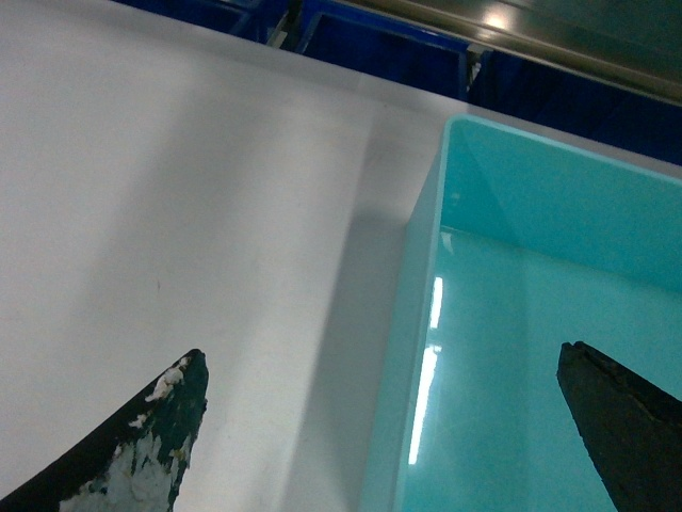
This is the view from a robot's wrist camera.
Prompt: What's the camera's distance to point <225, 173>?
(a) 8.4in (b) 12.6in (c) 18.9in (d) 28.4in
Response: (b) 12.6in

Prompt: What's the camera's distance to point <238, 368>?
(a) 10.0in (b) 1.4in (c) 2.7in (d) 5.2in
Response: (a) 10.0in

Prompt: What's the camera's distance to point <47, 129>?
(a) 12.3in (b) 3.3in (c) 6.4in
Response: (a) 12.3in

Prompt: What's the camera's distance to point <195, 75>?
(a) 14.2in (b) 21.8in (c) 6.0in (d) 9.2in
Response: (a) 14.2in

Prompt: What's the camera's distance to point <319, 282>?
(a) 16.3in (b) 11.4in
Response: (b) 11.4in

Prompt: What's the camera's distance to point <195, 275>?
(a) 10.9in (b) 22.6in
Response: (a) 10.9in

